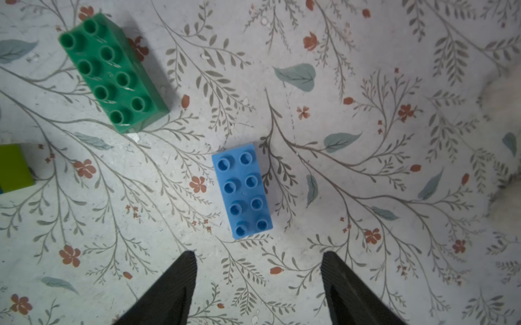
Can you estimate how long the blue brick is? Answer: The object referred to as the blue brick is roughly 6.4 centimeters long.
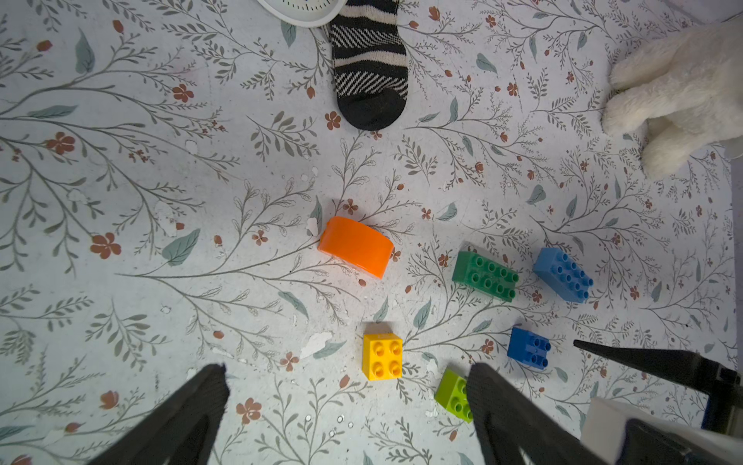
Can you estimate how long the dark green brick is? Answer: The object referred to as the dark green brick is roughly 7.0 centimeters long.
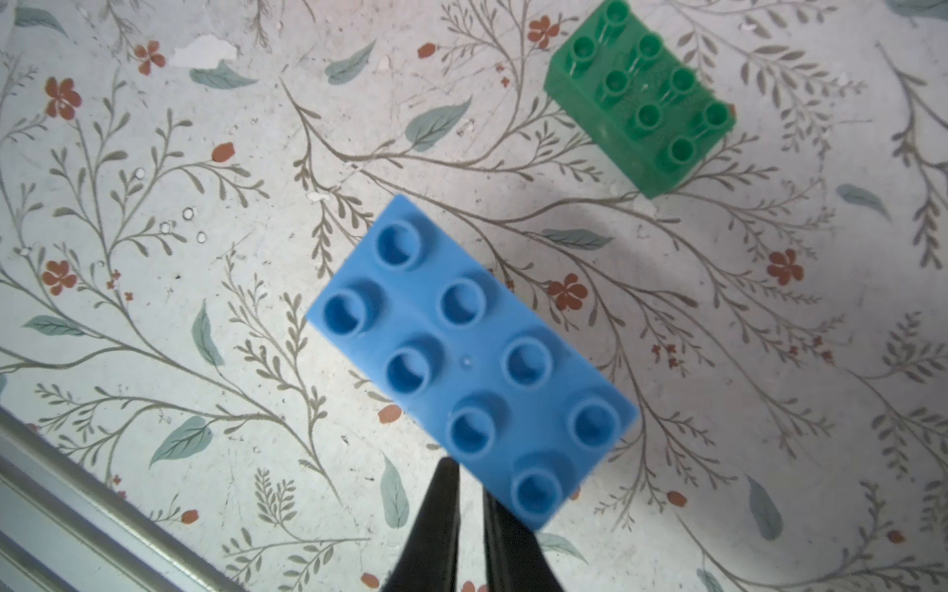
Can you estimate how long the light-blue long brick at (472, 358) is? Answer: The object referred to as the light-blue long brick at (472, 358) is roughly 6.2 centimeters long.
